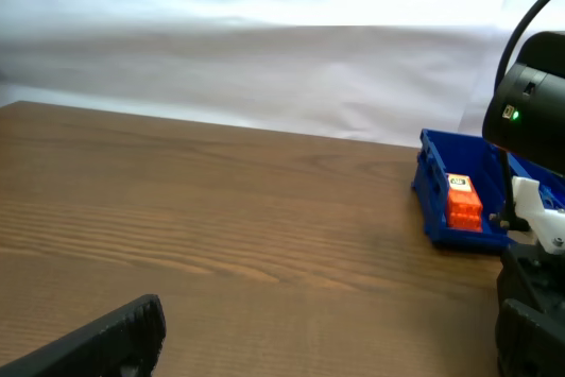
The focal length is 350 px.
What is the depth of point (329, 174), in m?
0.506
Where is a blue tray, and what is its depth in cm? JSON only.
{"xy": [454, 153], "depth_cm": 48.4}
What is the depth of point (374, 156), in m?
0.576
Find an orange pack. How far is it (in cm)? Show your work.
Position in the image: (463, 203)
Edges: (447, 201), (480, 202)
Apparent size = √((480 - 447)² + (202 - 201)²) = 33 px
Actual size ≈ 3.8 cm
Distance = focal length × actual size / apparent size = 350 × 3.8 / 33 = 40.3 cm
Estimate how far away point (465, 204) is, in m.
0.394
